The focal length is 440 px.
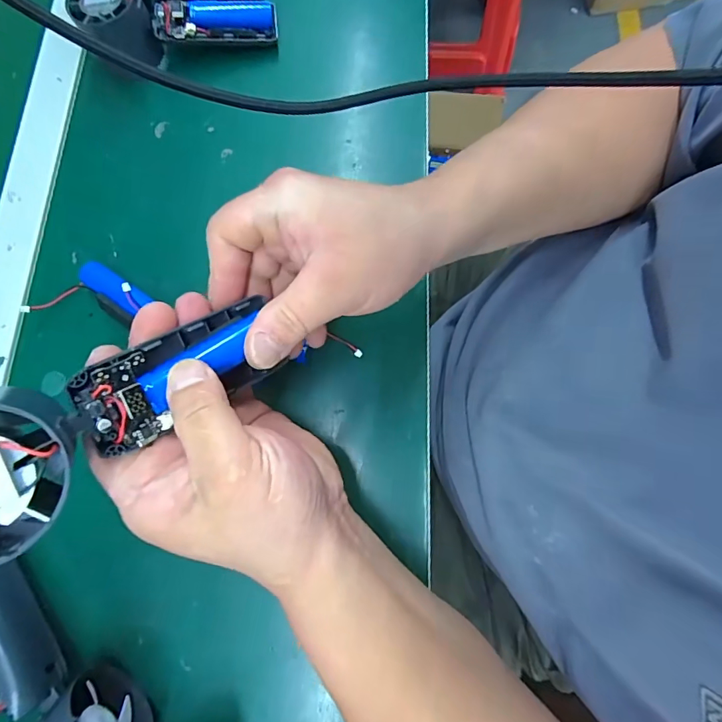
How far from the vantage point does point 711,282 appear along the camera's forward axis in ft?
0.693

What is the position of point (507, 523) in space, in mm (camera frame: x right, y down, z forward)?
(97, 107, 316)

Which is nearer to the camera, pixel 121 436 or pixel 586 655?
pixel 121 436

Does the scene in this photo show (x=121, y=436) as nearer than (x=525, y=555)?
Yes

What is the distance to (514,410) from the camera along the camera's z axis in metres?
0.287

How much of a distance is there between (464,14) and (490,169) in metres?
1.269

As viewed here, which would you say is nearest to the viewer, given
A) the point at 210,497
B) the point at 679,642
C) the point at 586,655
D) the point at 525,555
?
the point at 210,497

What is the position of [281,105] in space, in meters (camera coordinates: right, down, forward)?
(-0.039, -0.123, 0.202)

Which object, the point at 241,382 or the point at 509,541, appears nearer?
the point at 241,382

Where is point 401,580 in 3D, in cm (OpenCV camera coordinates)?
(1.8, 10.7, 23.1)

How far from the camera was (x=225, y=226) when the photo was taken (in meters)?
0.198

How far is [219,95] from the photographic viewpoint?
0.189 m

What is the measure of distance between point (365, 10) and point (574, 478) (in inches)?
16.07

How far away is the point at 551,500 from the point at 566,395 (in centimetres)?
6.2

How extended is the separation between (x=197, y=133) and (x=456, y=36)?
3.927 feet

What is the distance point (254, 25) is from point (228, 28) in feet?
0.070

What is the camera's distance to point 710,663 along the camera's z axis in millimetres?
188

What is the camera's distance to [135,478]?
0.591ft

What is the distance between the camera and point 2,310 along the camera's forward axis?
1.024ft

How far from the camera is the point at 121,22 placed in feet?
1.017

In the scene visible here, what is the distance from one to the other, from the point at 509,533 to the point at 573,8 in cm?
140.0

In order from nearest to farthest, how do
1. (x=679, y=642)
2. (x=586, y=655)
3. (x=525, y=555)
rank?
(x=679, y=642), (x=586, y=655), (x=525, y=555)

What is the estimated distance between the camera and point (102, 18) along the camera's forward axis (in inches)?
11.95
